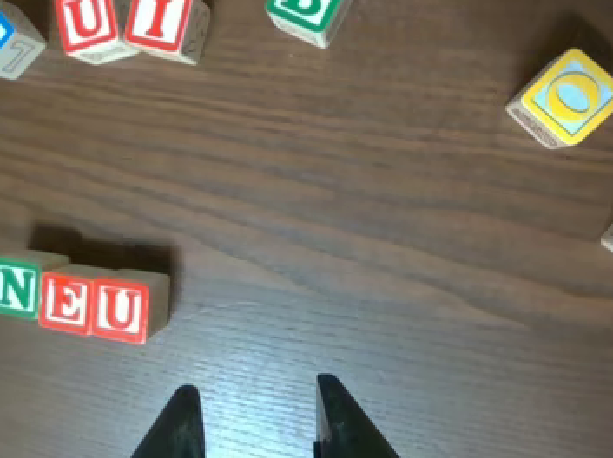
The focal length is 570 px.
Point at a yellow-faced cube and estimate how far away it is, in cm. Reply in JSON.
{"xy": [572, 96], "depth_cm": 22.8}
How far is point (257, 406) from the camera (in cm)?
30.1
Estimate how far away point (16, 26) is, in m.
0.290
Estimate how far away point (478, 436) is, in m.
0.275
